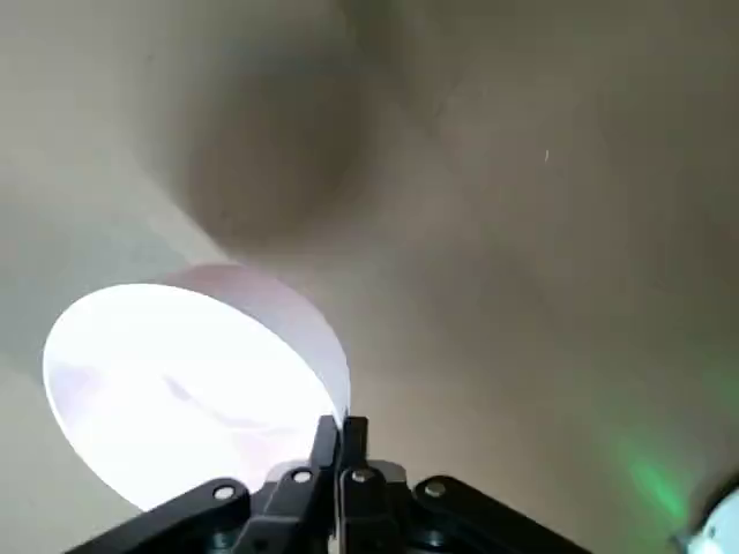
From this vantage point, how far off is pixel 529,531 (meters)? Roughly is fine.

0.09

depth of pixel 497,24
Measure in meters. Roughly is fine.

0.22

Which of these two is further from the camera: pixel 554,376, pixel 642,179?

pixel 554,376

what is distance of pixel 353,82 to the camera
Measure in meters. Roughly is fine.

0.22

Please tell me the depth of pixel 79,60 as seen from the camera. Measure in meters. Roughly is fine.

0.20

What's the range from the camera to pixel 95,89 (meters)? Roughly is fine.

0.20

